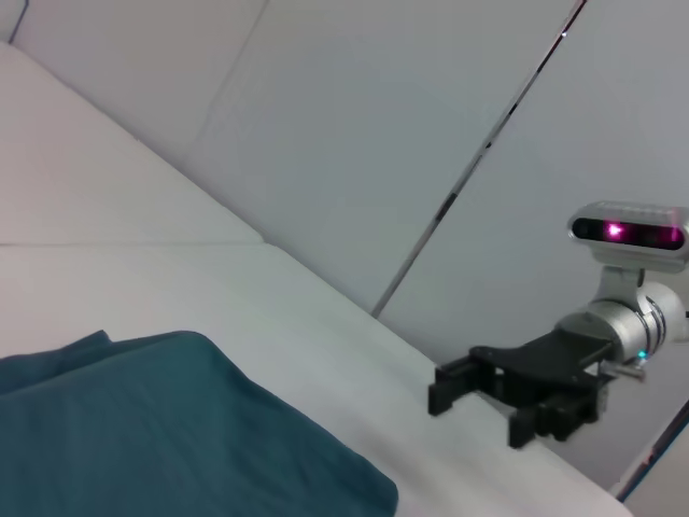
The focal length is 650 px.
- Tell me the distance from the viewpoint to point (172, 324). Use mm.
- Depth: 558 millimeters.
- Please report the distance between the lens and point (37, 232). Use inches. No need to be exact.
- 22 inches, roughly.
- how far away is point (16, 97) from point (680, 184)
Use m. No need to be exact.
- They're about 0.82 meters apart.
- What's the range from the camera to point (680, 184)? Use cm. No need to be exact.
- The camera is 76 centimeters from point (680, 184).
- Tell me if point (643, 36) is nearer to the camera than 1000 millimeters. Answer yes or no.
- yes
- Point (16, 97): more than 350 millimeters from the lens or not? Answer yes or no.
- yes
